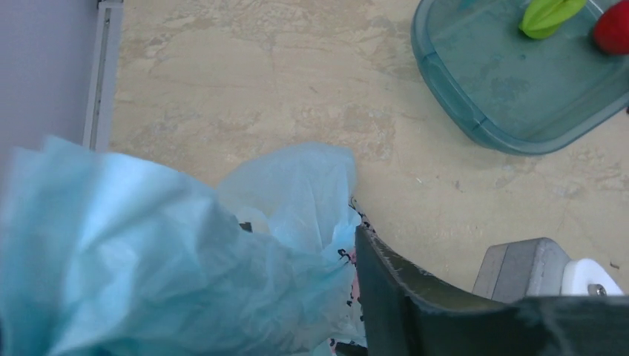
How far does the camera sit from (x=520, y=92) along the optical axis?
1.513 feet

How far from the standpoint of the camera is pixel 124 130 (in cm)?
43.4

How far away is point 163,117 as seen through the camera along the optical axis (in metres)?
0.440

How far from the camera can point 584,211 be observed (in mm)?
429

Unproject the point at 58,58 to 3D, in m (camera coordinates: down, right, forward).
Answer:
(-0.170, -0.362, 0.437)

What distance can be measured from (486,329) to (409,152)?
1.356ft

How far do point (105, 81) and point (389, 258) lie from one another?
0.516 m

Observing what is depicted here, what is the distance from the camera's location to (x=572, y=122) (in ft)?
1.277

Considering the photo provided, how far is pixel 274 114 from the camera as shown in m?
0.445

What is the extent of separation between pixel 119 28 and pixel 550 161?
0.655 metres

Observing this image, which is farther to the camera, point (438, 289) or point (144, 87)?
point (144, 87)

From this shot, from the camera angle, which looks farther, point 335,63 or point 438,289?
point 335,63

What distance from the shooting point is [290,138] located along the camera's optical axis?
1.438ft

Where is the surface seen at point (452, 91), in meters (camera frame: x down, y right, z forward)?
(-0.105, 0.156, 0.372)

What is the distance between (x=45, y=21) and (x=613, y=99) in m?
0.730

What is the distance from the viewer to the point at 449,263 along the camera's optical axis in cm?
41.1

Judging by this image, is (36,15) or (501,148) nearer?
(501,148)
